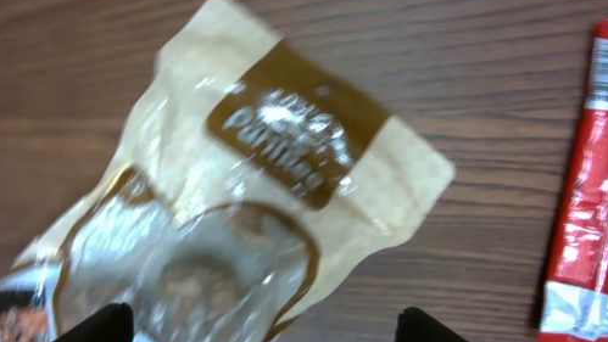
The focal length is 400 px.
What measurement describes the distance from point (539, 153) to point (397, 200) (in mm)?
74

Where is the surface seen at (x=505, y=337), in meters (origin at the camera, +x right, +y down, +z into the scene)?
(0.102, 0.085, 0.208)

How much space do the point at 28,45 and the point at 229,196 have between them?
0.152 metres

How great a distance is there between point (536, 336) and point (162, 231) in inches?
7.75

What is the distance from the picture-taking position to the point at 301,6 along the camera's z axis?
20.7 cm

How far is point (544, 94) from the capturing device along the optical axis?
8.00 inches

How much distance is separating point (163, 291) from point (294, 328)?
73 millimetres

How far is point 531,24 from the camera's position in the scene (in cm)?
20.2

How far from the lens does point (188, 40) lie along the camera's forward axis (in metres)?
0.197

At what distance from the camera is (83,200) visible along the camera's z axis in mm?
199

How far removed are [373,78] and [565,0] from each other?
0.314ft

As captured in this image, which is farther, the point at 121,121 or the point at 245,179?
the point at 121,121

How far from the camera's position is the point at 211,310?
19.1cm

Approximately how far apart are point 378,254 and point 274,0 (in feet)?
0.470

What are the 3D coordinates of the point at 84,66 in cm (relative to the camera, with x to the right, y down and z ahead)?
(-12.4, -5.9, 21.3)

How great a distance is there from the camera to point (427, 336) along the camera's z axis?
0.079 metres

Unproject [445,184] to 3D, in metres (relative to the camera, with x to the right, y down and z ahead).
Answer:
(0.071, 0.007, 0.206)

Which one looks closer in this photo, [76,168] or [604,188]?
[604,188]

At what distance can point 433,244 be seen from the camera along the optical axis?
0.208 metres

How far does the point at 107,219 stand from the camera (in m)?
0.201
